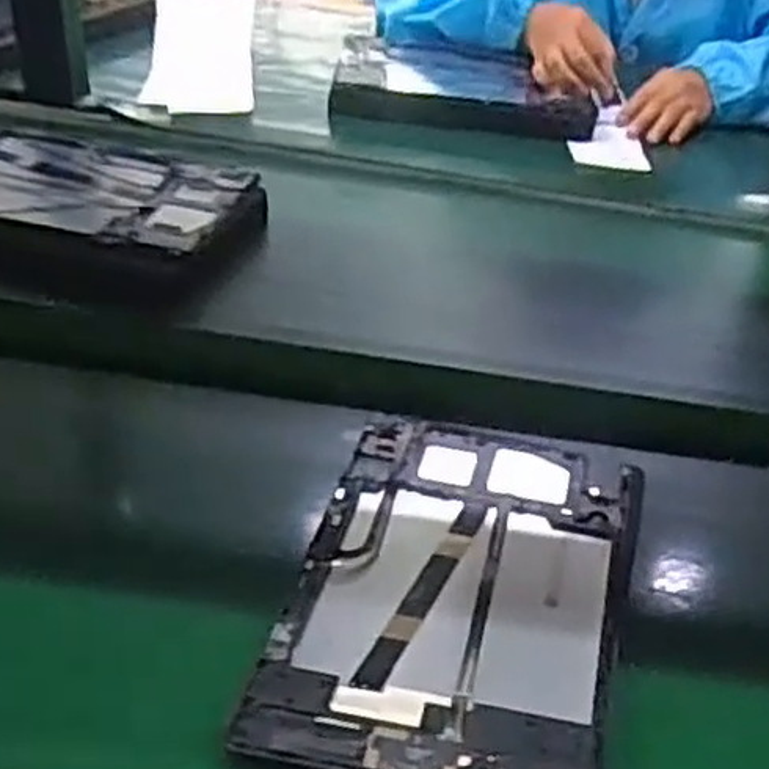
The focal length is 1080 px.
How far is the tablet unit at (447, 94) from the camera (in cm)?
105.1
